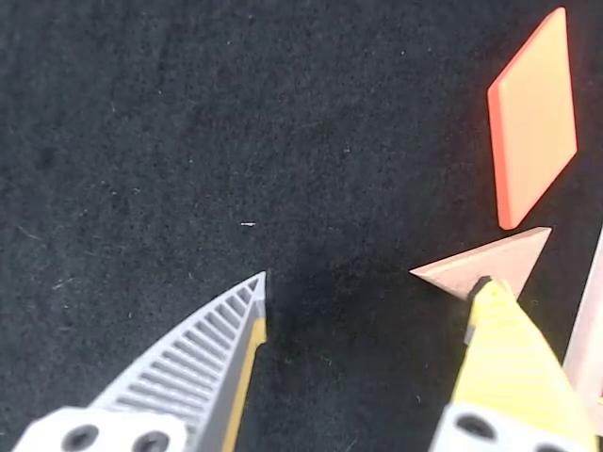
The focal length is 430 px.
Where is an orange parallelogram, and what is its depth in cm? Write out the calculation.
Location: (530, 104)
Endpoints: (490, 122), (573, 115)
Apparent size = √((573 − 490)² + (122 − 115)²) = 83 px
Real size ≈ 3.0 cm
Depth = focal length × real size / apparent size = 430 × 3.0 / 83 = 15.5 cm
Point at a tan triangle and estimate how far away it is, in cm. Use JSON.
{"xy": [507, 259], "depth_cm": 14.6}
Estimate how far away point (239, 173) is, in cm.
14.3
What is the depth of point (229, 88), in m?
0.143
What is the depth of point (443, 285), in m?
0.143
